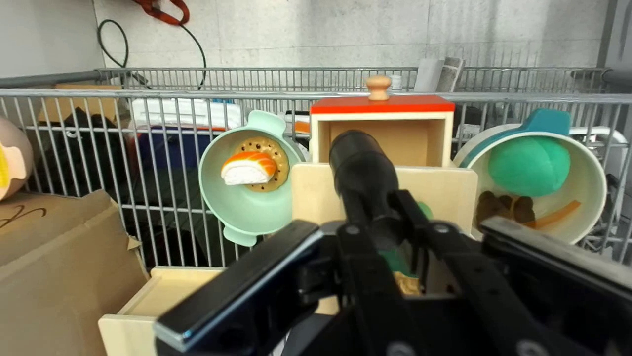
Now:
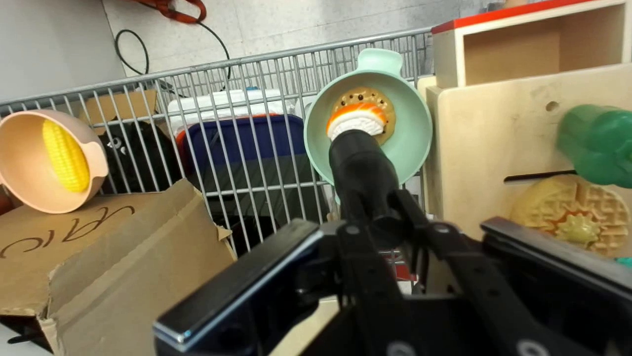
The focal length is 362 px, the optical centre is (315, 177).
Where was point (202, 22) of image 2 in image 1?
[184, 26]
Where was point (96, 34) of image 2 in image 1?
[78, 21]
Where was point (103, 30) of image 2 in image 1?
[88, 17]
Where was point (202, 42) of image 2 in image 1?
[182, 44]
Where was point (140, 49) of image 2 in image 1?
[122, 41]
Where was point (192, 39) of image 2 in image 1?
[173, 39]
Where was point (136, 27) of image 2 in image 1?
[120, 19]
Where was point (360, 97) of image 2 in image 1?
[258, 146]
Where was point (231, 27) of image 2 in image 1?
[211, 35]
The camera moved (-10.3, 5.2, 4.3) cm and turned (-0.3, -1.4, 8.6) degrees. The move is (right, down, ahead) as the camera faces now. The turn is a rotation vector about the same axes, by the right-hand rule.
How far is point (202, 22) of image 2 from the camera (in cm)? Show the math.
Match in image 1: (184, 26)
Lens distortion: small
Without the rotation = (184, 26) rotated by (0.3, 1.4, -8.6) degrees = (173, 46)
Shift in x = 173 - 202 = -29 px
Pixels from centre = 173 - 315 = -142 px
Depth = (focal length * move right - pixels from centre * move ahead) / shift = (362 * (-10.3) - (-142) * 4.3) / (-29) = (-3728.6 - (-610.6)) / (-29) = -3118 / (-29) = 107.5 cm
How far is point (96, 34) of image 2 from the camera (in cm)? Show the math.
Match in image 1: (78, 21)
Lens distortion: small
Without the rotation = (78, 21) rotated by (0.3, 1.4, -8.6) degrees = (70, 57)
Shift in x = 70 - 96 = -26 px
Pixels from centre = 70 - 315 = -245 px
Depth = (focal length * move right - pixels from centre * move ahead) / shift = (362 * (-10.3) - (-245) * 4.3) / (-26) = (-3728.6 - (-1053.5)) / (-26) = -2675.1 / (-26) = 102.9 cm
